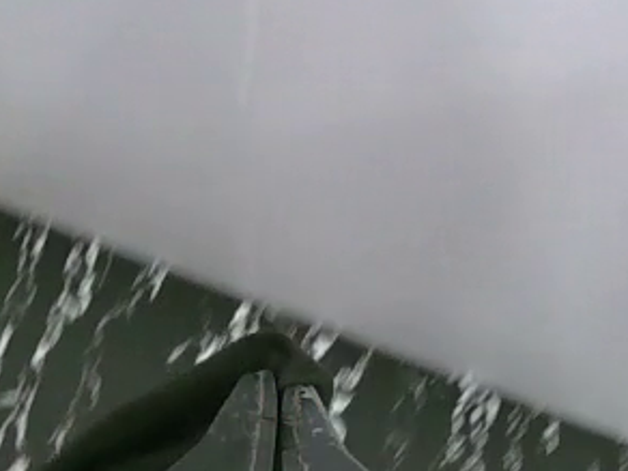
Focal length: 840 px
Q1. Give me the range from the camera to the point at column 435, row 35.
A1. 22.2 inches.

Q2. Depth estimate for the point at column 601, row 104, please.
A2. 22.5 inches.

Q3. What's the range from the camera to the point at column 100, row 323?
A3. 29.4 inches.

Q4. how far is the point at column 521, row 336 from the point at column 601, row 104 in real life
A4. 10.4 inches.

